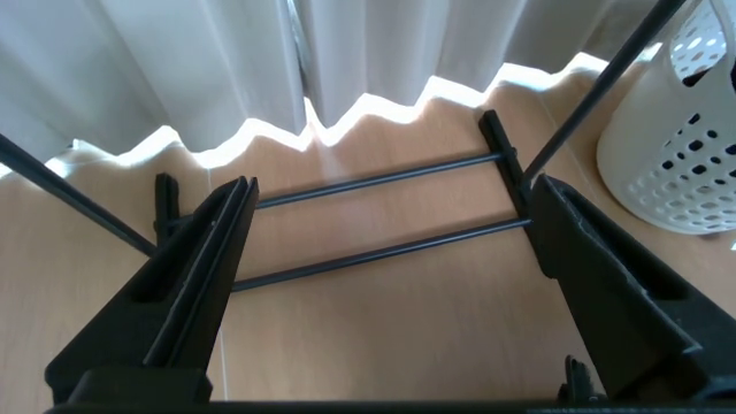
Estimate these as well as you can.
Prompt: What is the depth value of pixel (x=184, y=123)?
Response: About 0.760m.

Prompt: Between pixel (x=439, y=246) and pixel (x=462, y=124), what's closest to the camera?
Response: Pixel (x=439, y=246).

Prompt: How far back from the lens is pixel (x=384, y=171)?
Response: About 0.871m.

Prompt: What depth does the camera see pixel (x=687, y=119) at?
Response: About 0.597m.

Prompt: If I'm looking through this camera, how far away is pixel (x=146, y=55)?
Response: About 0.605m.

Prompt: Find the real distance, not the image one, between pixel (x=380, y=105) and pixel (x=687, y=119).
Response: About 0.590m.

